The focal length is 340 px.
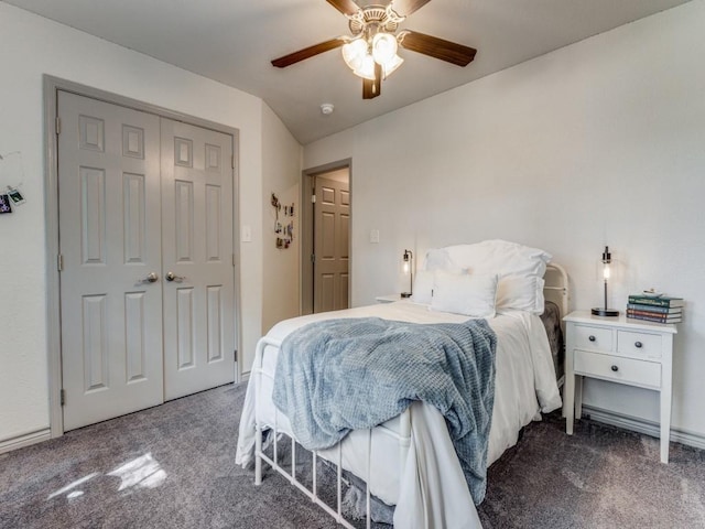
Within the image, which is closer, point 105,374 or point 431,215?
point 105,374

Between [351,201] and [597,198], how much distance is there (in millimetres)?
2268

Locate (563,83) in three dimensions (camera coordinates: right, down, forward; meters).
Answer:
(1.50, -1.29, 2.46)

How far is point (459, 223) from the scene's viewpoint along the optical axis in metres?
3.02

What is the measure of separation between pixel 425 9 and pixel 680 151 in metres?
1.75

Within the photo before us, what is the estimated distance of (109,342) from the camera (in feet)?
7.88

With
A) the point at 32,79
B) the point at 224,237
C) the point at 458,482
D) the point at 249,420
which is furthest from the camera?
the point at 224,237

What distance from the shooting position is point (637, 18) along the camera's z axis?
2156mm

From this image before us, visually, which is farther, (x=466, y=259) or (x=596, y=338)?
(x=466, y=259)

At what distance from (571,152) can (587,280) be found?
0.91 metres

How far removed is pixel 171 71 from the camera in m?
2.66

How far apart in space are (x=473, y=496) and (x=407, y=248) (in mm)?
2365

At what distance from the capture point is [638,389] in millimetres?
2213

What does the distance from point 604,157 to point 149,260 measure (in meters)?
3.29

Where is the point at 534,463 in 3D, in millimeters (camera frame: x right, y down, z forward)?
(985, 1074, 1861)

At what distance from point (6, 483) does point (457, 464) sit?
86.8 inches

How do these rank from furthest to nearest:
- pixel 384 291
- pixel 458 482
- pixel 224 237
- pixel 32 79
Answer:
pixel 384 291 > pixel 224 237 > pixel 32 79 > pixel 458 482

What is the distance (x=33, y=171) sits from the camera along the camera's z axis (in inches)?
82.4

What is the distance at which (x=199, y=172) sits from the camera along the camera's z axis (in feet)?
9.37

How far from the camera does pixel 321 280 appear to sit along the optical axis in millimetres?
4352

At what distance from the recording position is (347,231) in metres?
4.75

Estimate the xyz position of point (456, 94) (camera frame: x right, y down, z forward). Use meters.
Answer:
(0.91, -1.49, 3.01)

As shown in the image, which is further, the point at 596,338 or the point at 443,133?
the point at 443,133
